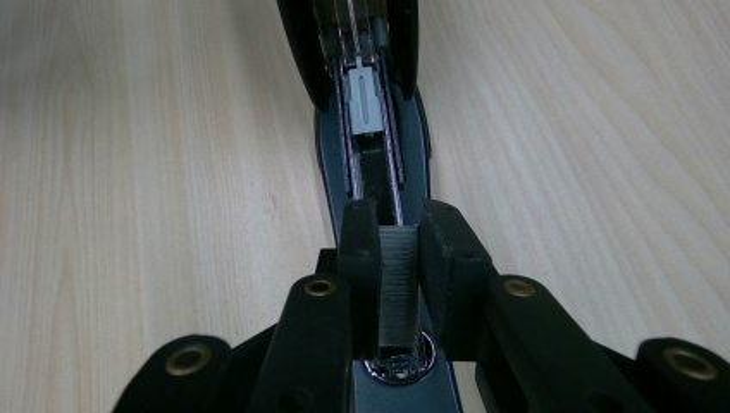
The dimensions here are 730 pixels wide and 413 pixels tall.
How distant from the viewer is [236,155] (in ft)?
0.635

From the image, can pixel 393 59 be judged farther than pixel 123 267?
No

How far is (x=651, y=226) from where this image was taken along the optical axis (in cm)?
16.3

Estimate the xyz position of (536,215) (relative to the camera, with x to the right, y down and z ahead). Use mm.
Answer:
(78, 4, 169)

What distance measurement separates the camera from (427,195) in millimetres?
163

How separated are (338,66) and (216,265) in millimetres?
108

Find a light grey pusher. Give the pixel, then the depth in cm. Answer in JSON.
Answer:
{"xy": [365, 102], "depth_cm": 14.6}

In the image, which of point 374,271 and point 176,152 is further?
point 176,152

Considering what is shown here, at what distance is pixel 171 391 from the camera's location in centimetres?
5.1

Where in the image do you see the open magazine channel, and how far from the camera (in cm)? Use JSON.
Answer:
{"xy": [372, 172], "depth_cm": 14.7}

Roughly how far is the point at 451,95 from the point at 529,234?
0.257ft

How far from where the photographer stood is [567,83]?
185 millimetres

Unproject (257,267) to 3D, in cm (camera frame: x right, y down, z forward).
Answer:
(-5.1, 2.9, 17.7)

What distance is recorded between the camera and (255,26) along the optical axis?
0.702 ft

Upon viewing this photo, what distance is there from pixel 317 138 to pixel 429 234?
0.332 ft

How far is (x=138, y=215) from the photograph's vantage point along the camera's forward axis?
0.625 feet

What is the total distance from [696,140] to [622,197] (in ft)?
0.147

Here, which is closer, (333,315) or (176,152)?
(333,315)

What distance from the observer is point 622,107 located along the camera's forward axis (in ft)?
0.584
